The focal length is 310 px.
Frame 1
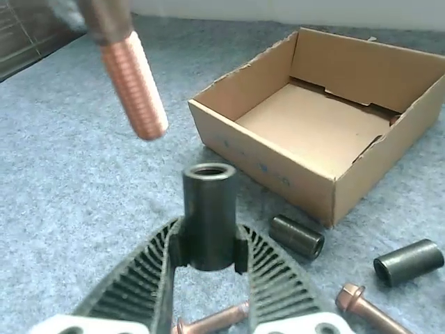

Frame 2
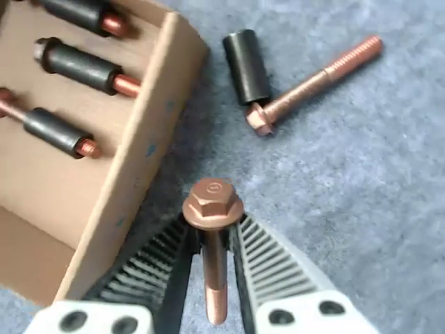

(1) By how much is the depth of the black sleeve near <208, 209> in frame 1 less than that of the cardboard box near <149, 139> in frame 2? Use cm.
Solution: 4.4 cm
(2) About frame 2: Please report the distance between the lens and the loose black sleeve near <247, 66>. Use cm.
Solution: 15.7 cm
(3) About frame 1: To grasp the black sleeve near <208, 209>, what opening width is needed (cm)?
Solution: 1.8 cm
